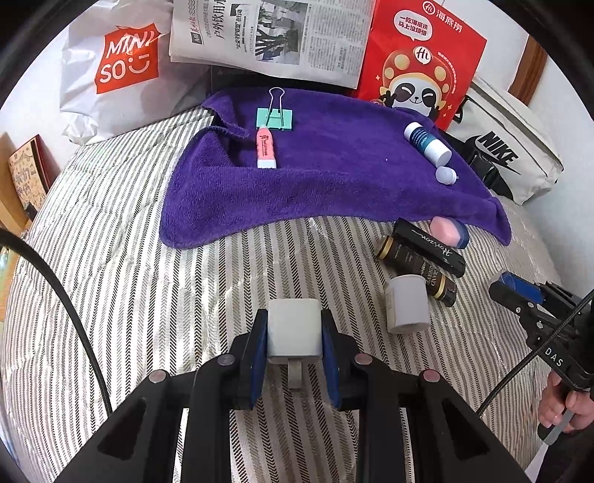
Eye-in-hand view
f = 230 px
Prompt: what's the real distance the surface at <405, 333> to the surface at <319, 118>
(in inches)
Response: 11 inches

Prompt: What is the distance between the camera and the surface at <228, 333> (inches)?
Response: 5 inches

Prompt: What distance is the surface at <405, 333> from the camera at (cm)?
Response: 13 centimetres

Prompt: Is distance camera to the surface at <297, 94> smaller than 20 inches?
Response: Yes

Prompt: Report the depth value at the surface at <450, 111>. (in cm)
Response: 29 centimetres

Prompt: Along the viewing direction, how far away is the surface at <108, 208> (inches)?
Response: 6 inches

